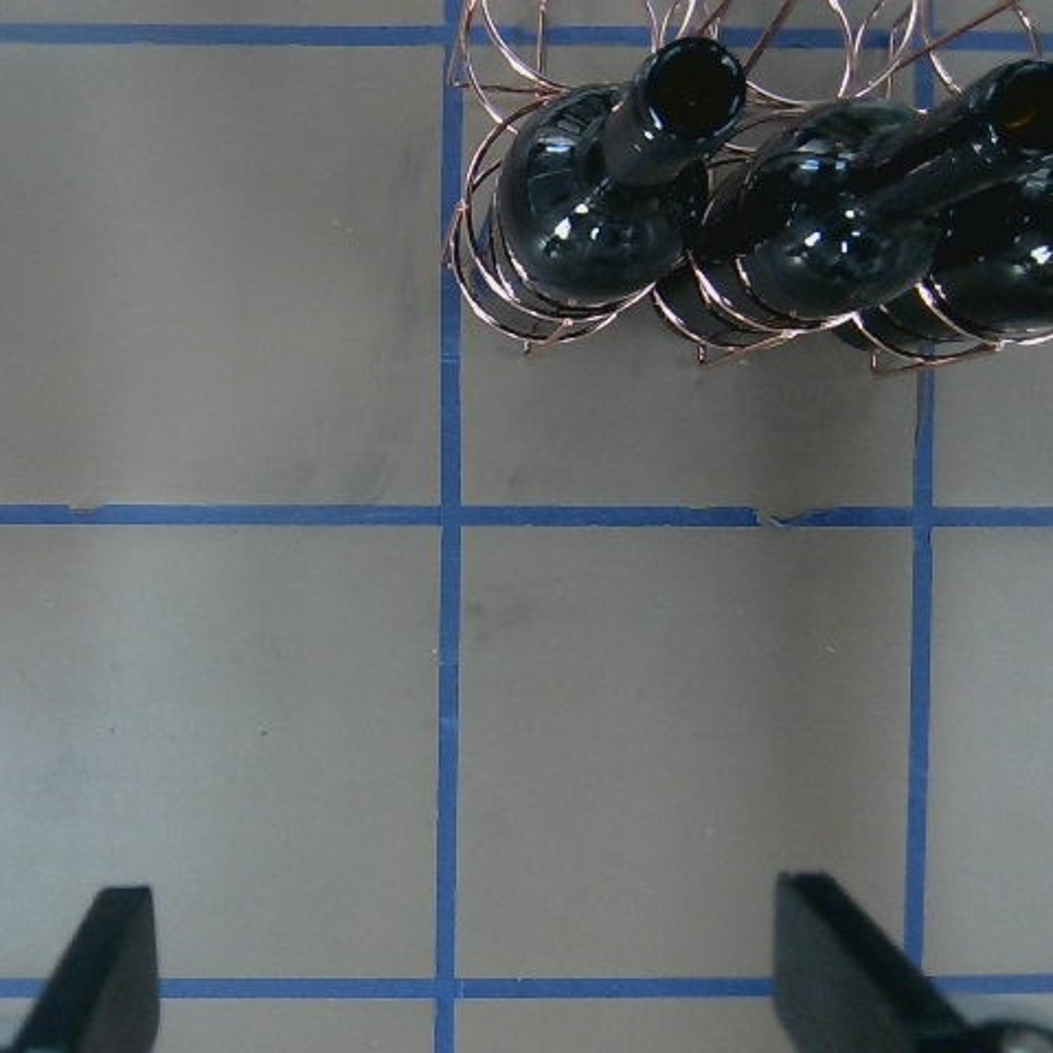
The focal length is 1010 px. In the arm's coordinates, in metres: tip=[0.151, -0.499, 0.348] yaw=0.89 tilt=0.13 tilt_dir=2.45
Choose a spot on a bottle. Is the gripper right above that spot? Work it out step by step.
Bottle: pixel (823, 229)
Spot straight below the gripper: (408, 666)
Error right in the picture ≈ 0.137 m
Error up in the picture ≈ 0.161 m
Picture right, in the arm's axes = (cos(yaw), sin(yaw)) = (cos(0.89), sin(0.89)) = (0.629, 0.777)
Picture up, in the arm's axes = (-sin(yaw), cos(yaw)) = (-0.777, 0.629)
Move = error right * picture right + error up * picture up = 0.137 * (0.629, 0.777) + 0.161 * (-0.777, 0.629) = (-0.039, 0.208) m
New position = tip + move = (0.151, -0.499) + (-0.039, 0.208) = (0.112, -0.291) m
Length of the move = sqrt((-0.039)^2 + 0.208^2) = 0.212 m
Lined up (within 0.02 m)? 0.212 >= 0.02, so no
